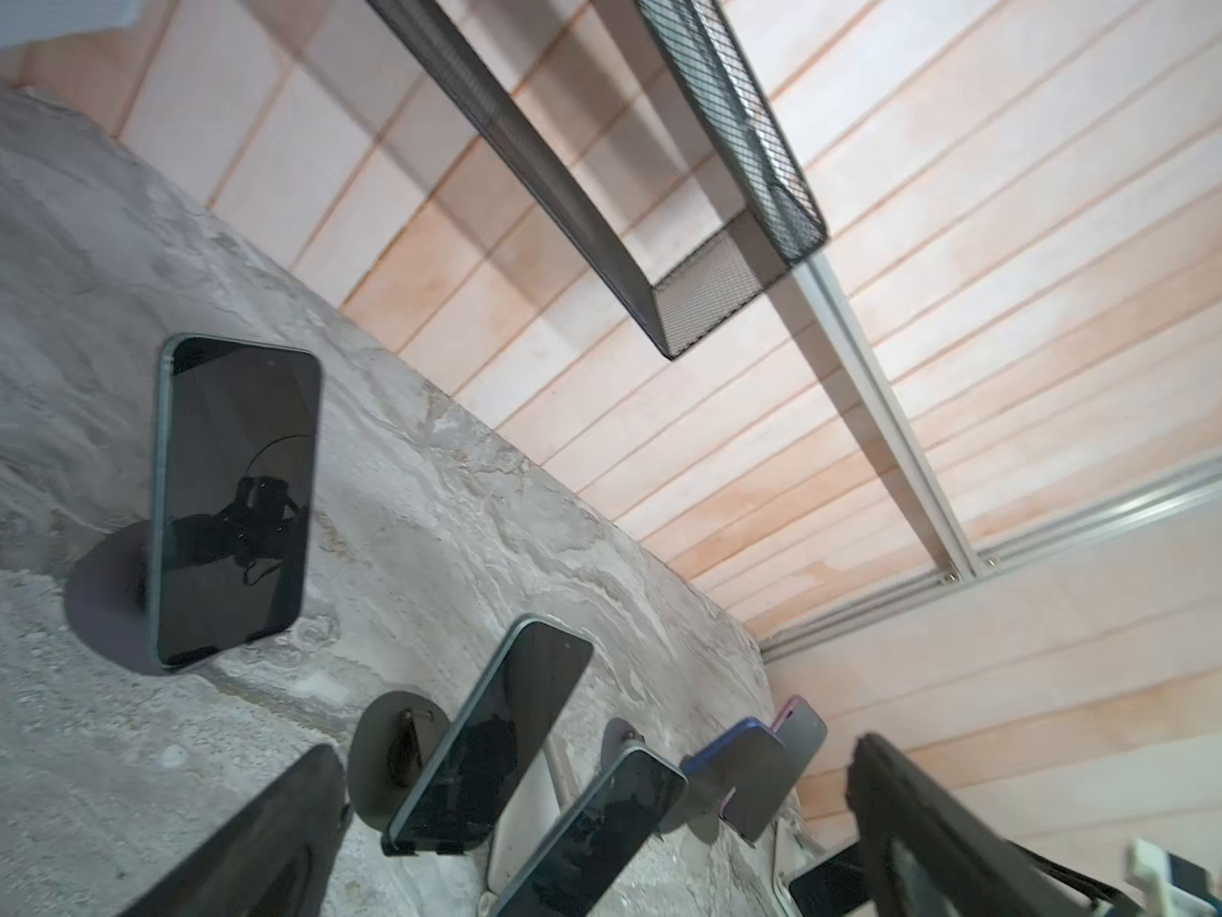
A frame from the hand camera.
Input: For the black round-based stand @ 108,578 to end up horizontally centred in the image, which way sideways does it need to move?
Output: right
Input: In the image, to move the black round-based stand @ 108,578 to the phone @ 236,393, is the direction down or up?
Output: up
